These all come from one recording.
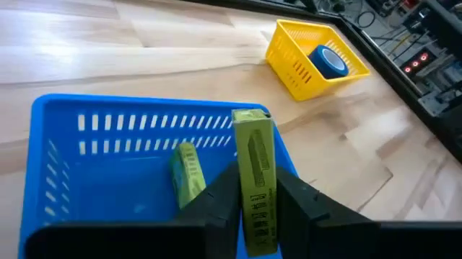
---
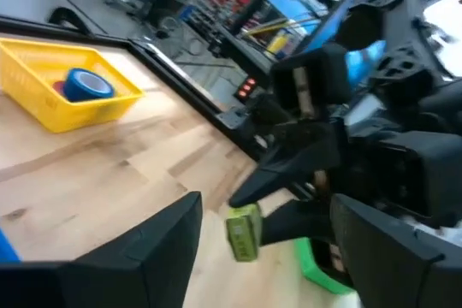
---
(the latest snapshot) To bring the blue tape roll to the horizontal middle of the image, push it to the right.
